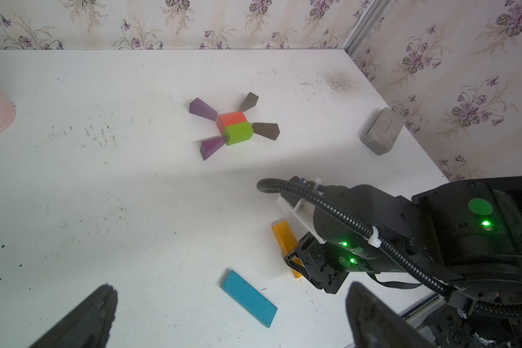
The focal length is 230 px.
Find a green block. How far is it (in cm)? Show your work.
Pixel: (238, 132)
Opposite edges: (225, 136), (252, 129)
Size in the image = sqrt((252 - 225)^2 + (136 - 129)^2) = 28 px
Real size ≈ 6.3 cm
Distance from the camera = focal length * real size / size in the image = 230 * 6.3 / 28 = 51.8 cm
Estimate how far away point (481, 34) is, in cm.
60.1
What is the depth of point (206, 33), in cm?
67.0
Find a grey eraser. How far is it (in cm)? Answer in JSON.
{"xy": [379, 138], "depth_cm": 60.4}
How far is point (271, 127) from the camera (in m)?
0.569
